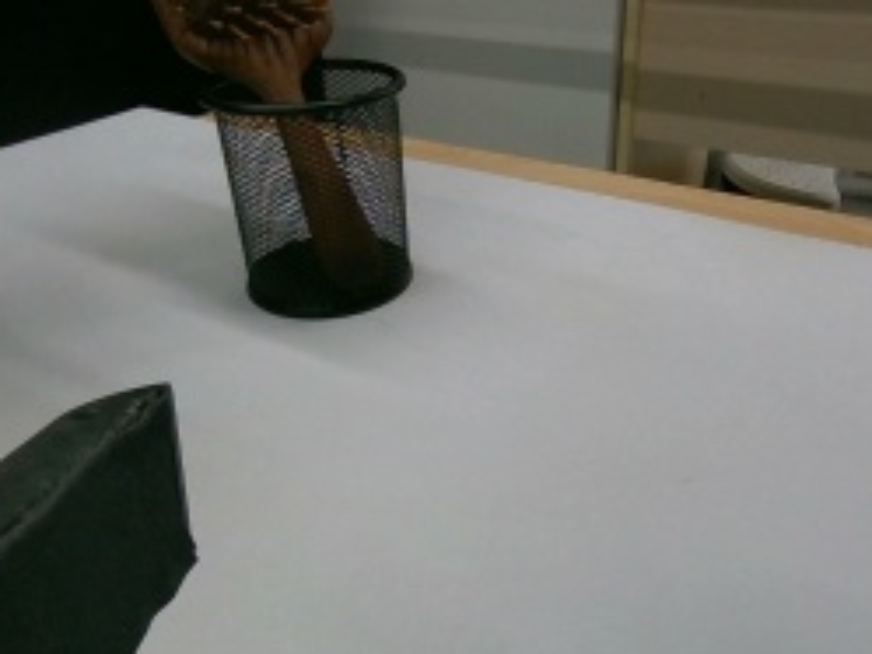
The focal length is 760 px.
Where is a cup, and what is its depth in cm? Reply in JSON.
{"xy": [313, 190], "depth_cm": 32.3}
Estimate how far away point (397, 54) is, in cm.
172.4
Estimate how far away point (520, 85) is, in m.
1.595
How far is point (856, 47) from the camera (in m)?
1.250
